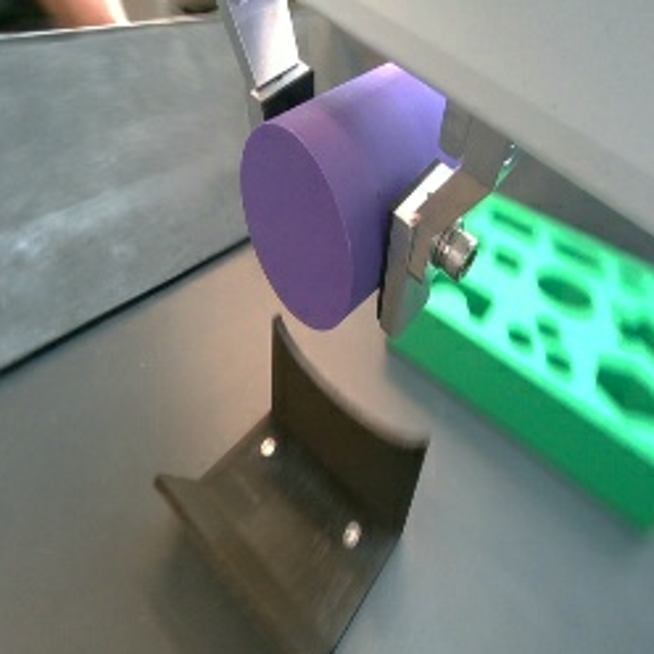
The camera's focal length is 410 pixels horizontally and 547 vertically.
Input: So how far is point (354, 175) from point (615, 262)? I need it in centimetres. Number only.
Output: 44.8
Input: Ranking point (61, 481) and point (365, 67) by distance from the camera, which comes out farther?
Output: point (365, 67)
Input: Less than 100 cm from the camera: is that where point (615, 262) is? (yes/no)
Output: yes
